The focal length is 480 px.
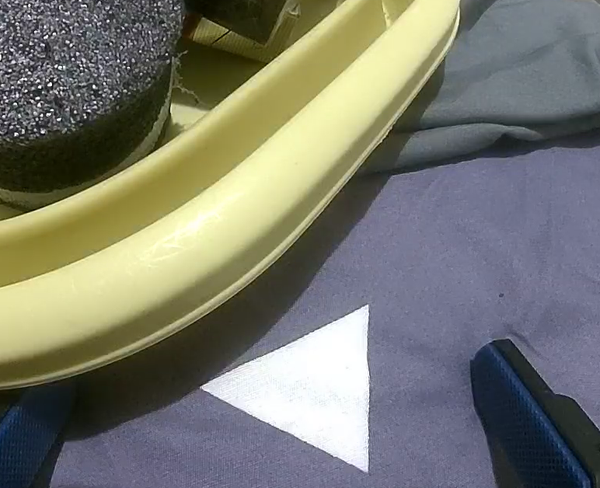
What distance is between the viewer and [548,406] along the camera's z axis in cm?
8.8

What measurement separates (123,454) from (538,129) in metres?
0.17

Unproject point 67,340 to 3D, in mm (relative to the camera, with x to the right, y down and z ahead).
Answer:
(-38, 16, 71)

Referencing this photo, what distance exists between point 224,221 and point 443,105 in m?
0.11

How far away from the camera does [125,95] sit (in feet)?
0.31

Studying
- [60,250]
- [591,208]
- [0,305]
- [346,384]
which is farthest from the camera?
[591,208]

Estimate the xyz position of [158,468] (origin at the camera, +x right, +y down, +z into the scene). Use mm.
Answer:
(-32, 54, 102)

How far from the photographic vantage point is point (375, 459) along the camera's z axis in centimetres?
10.9

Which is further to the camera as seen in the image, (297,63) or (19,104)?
(297,63)

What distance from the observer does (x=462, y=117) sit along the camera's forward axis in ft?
0.53

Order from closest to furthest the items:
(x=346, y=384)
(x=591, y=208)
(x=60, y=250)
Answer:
(x=60, y=250) → (x=346, y=384) → (x=591, y=208)

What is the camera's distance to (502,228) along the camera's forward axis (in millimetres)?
150

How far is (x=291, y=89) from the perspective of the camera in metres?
0.12

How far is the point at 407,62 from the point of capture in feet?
0.38

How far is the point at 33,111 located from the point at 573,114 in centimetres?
18.5

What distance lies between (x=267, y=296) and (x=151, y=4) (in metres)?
0.08

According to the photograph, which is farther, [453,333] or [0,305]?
[453,333]

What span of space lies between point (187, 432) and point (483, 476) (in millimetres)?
75

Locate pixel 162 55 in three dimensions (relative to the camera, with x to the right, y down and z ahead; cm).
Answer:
(-3.1, -4.3, 10.0)

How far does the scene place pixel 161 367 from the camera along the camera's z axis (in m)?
0.12

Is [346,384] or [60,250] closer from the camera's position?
[60,250]

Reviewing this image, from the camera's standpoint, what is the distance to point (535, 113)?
0.533 feet

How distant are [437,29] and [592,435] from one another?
113 mm
